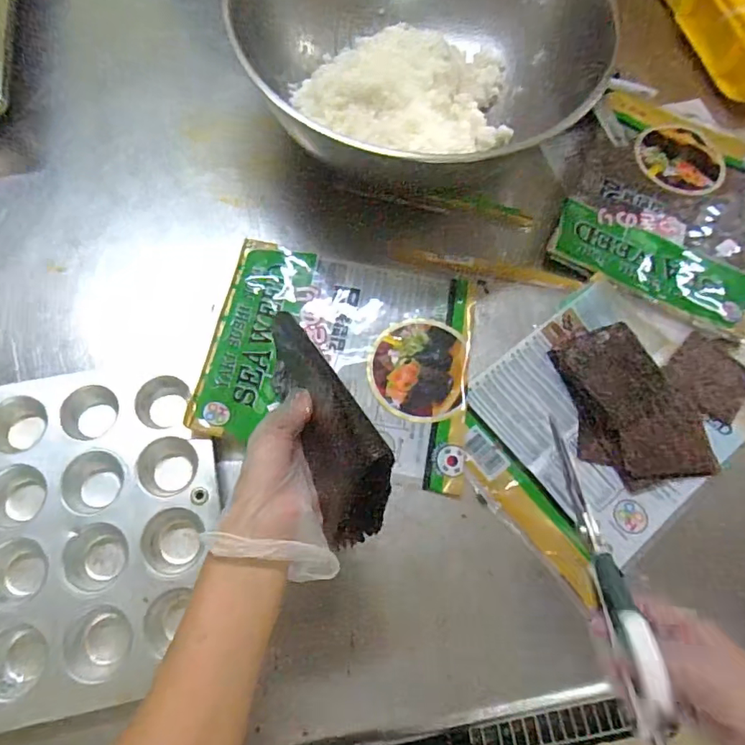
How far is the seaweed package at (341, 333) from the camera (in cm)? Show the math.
Edges: (191, 393), (464, 458)
Physical size ≈ 24.7 cm
Size in the image = sqrt((464 - 191)^2 + (458 - 393)^2) = 281 px
Focal length ≈ 520 px
Distance from the camera = focal length * physical size / size in the image = 520 * 24.7 / 281 = 45.7 cm
